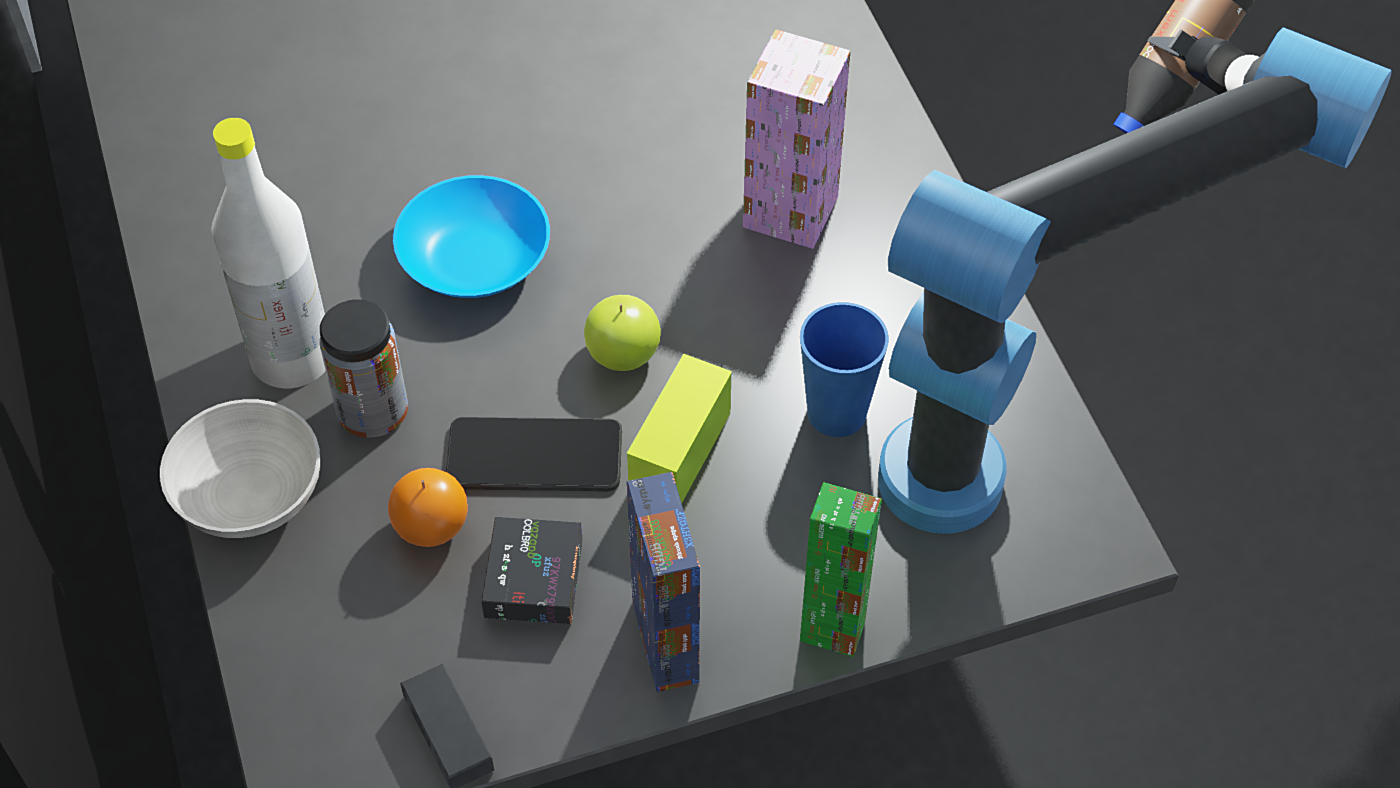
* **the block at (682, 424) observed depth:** 1.79 m.
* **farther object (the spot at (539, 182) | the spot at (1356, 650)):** The spot at (1356, 650).
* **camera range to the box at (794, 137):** 1.87 m.
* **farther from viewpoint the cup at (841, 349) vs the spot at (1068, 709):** The spot at (1068, 709).
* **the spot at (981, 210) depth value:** 1.49 m.
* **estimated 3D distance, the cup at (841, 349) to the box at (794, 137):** 0.20 m.
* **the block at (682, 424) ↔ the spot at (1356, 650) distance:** 1.14 m.
